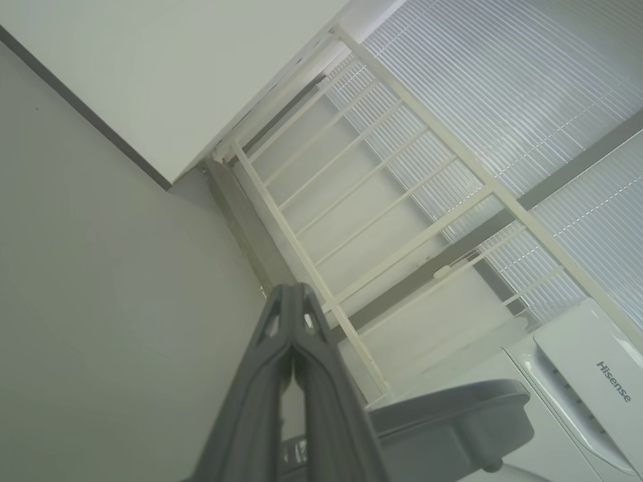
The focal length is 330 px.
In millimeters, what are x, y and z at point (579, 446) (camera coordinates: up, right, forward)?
(-267, 335, 410)

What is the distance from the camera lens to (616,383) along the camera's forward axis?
0.406 metres

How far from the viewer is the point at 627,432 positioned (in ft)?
1.249

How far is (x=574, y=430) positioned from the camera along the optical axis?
416mm

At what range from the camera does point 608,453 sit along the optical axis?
39.5 centimetres

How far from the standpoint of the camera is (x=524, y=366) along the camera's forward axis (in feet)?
1.488

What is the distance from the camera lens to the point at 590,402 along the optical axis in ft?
1.337

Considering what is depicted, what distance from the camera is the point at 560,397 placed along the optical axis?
1.417ft

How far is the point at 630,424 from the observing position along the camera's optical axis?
1.258ft

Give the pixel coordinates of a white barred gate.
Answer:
[382,201]

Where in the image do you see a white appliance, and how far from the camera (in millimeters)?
[603, 381], 412 millimeters

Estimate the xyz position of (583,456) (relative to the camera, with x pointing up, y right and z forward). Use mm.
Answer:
(-278, 339, 406)
